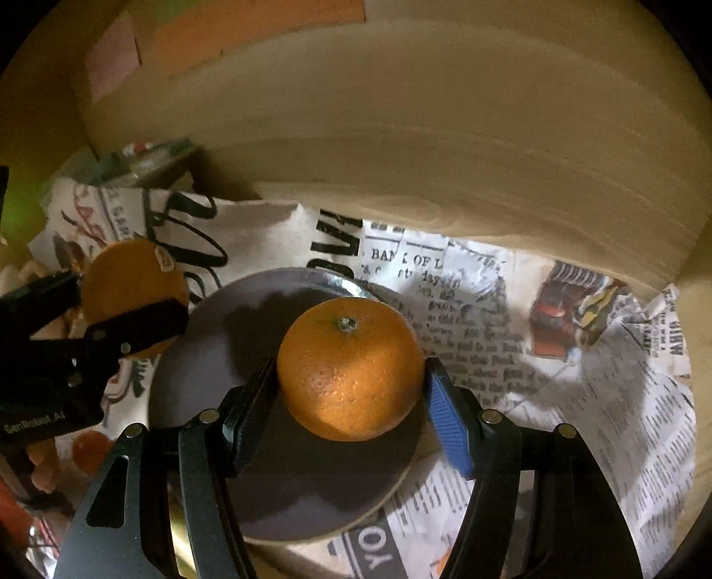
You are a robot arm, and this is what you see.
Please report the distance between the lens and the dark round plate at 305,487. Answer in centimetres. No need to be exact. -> It's roughly 13 cm from the lens.
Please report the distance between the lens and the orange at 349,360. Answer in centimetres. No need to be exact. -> It's roughly 9 cm from the lens.
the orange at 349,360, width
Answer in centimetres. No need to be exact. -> 5 cm or so.
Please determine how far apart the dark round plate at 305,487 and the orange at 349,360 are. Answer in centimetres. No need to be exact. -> approx 10 cm
